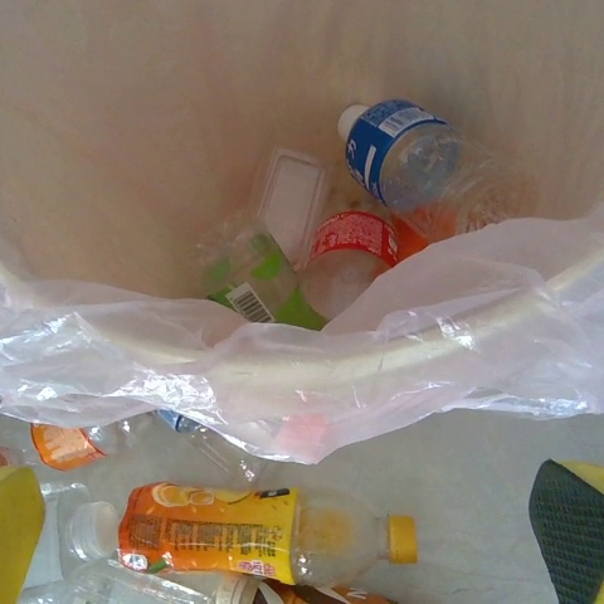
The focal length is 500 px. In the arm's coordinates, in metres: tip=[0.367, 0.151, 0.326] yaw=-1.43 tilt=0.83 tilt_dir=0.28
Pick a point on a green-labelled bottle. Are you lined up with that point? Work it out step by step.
Green-labelled bottle: pixel (253, 283)
Where the gripper would land, going straight down: (345, 492)
Error right in the image ≈ -0.048 m
Error up in the image ≈ 0.125 m
Image right, in the arm's axes = (cos(yaw), sin(yaw)) = (cos(-1.43), sin(-1.43)) = (0.140, -0.990)
Image up, in the arm's axes = (-sin(yaw), cos(yaw)) = (0.990, 0.140)
Move = error right × image right + error up × image up = -0.048 × (0.140, -0.990) + 0.125 × (0.990, 0.140) = (0.117, 0.065) m
New position = tip + move = (0.367, 0.151) + (0.117, 0.065) = (0.484, 0.216) m
Distance to move = √(0.117² + 0.065²) = 0.134 m
Lined up (within 0.02 m)? 0.134 ≥ 0.02, so no
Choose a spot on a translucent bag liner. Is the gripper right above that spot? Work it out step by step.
Translucent bag liner: pixel (108, 364)
Where the gripper would land, going straight down: (345, 492)
Error right in the image ≈ -0.044 m
Error up in the image ≈ 0.030 m
Image right, in the arm's axes = (cos(yaw), sin(yaw)) = (cos(-1.43), sin(-1.43)) = (0.140, -0.990)
Image up, in the arm's axes = (-sin(yaw), cos(yaw)) = (0.990, 0.140)
Move = error right × image right + error up × image up = -0.044 × (0.140, -0.990) + 0.030 × (0.990, 0.140) = (0.024, 0.048) m
New position = tip + move = (0.367, 0.151) + (0.024, 0.048) = (0.391, 0.199) m
Distance to move = √(0.024² + 0.048²) = 0.054 m
Lined up (within 0.02 m)? 0.054 ≥ 0.02, so no
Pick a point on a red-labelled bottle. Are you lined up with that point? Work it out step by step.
Red-labelled bottle: pixel (354, 246)
Where the gripper would land, going straight down: (345, 492)
Error right in the image ≈ 0.017 m
Error up in the image ≈ 0.142 m
Image right, in the arm's axes = (cos(yaw), sin(yaw)) = (cos(-1.43), sin(-1.43)) = (0.140, -0.990)
Image up, in the arm's axes = (-sin(yaw), cos(yaw)) = (0.990, 0.140)
Move = error right × image right + error up × image up = 0.017 × (0.140, -0.990) + 0.142 × (0.990, 0.140) = (0.143, 0.003) m
New position = tip + move = (0.367, 0.151) + (0.143, 0.003) = (0.510, 0.154) m
Distance to move = √(0.143² + 0.003²) = 0.143 m
Lined up (within 0.02 m)? 0.143 ≥ 0.02, so no
